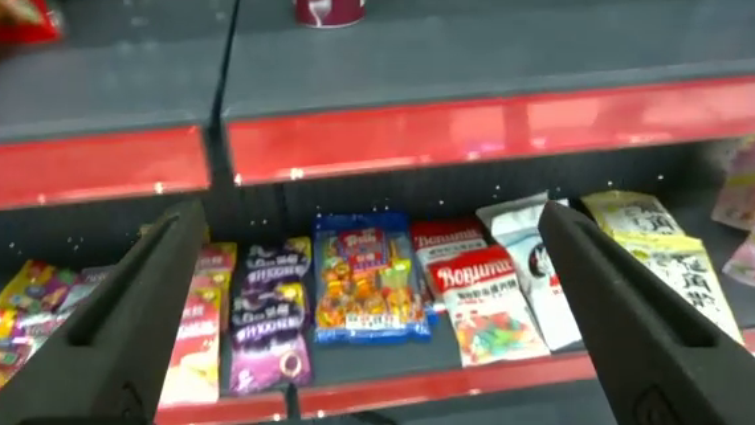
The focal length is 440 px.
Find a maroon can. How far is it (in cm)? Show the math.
Pixel: (341, 9)
Endpoints: (294, 7), (363, 7)
Size in the image = 363 - 294 = 69 px
Real size: about 6.2 cm
Distance = focal length * real size / size in the image = 440 * 6.2 / 69 = 39.5 cm
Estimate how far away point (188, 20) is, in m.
0.417
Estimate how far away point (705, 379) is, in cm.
7.2
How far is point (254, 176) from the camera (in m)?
0.293
